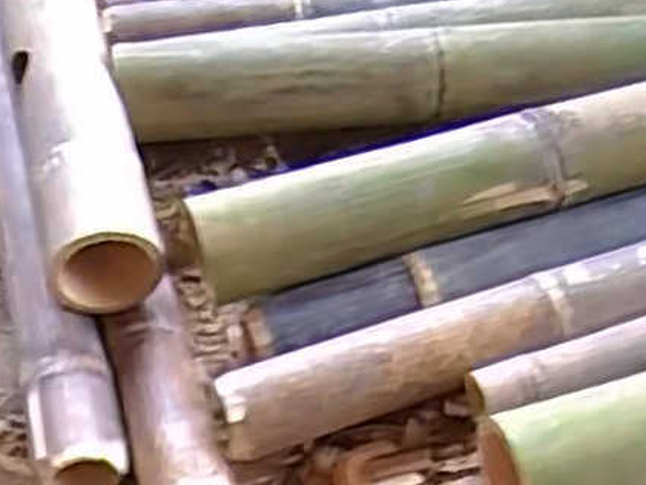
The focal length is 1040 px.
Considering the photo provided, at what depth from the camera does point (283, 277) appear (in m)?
0.710

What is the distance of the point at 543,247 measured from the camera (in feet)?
2.445

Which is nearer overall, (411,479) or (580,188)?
(411,479)

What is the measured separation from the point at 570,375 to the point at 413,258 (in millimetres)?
139

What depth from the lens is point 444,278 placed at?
0.724m

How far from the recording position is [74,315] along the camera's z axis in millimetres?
704

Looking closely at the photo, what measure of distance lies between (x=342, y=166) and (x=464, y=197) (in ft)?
0.285

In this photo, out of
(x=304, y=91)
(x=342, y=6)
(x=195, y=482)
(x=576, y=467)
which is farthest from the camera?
(x=342, y=6)

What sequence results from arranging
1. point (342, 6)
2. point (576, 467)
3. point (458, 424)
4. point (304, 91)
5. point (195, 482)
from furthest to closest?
point (342, 6) > point (304, 91) > point (458, 424) > point (195, 482) > point (576, 467)

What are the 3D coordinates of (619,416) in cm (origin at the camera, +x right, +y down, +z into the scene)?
(16.9, 9.9, 58.1)

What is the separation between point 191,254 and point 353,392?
0.267 meters

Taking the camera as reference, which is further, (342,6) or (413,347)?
(342,6)

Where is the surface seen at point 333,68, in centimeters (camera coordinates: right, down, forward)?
(0.9, -13.9, 83.4)

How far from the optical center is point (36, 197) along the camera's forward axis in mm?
737

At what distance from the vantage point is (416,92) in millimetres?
841

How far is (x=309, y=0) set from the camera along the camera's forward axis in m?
0.987

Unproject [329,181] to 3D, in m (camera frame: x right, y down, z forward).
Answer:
(0.004, -0.042, 0.716)

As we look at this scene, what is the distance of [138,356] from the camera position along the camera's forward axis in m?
0.688

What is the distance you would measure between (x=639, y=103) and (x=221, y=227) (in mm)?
321

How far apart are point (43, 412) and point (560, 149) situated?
0.391 m

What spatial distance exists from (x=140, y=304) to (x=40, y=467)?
0.438 feet

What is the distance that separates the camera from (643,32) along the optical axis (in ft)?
2.863

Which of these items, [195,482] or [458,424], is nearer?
[195,482]
